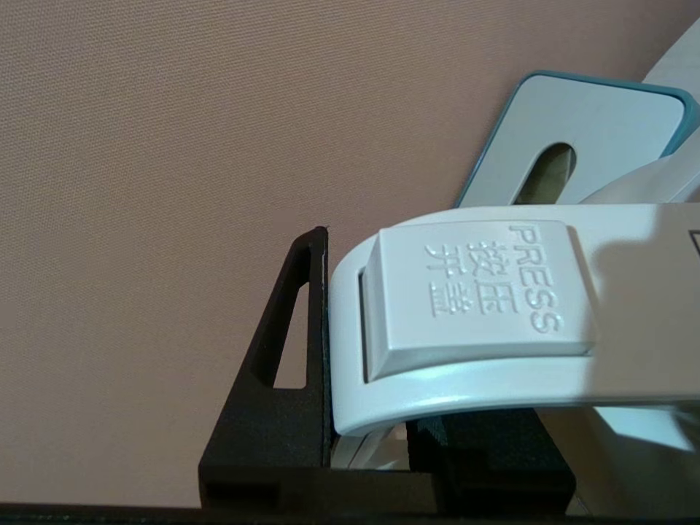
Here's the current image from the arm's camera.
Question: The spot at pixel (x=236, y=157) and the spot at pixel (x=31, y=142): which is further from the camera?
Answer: The spot at pixel (x=236, y=157) is deeper.

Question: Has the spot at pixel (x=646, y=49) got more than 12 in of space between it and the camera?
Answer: yes

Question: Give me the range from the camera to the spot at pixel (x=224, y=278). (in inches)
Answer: It's about 12.5 in away.

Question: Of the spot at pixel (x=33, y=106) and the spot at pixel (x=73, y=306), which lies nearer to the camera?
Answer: It's the spot at pixel (x=33, y=106).

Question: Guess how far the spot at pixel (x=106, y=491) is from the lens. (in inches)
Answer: Looks like 13.7 in.

